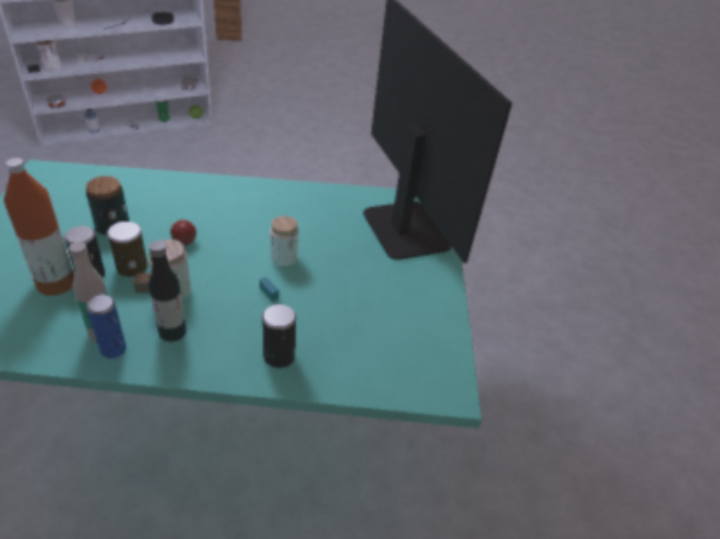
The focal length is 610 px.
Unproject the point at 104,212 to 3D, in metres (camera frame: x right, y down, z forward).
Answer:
(-0.617, -0.139, 1.441)

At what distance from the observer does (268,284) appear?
136.8 centimetres

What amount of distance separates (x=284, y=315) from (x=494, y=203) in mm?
1885

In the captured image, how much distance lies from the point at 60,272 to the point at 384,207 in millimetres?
829

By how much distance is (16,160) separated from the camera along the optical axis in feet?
3.782

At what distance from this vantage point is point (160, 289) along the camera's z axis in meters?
1.151

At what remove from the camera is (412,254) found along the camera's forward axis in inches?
59.95

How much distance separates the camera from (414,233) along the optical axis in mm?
1589

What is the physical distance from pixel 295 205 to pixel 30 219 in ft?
2.236

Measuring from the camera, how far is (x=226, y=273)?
1422 millimetres

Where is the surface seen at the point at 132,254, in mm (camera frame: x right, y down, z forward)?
(-512, -35, 1340)

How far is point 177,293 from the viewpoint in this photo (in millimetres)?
1180

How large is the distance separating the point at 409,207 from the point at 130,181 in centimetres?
77.9

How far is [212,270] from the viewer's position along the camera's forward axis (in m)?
1.427

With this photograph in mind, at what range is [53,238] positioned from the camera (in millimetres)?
1241

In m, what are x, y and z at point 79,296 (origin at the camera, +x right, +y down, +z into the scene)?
(-0.542, 0.050, 1.137)

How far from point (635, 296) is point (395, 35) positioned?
1490 mm
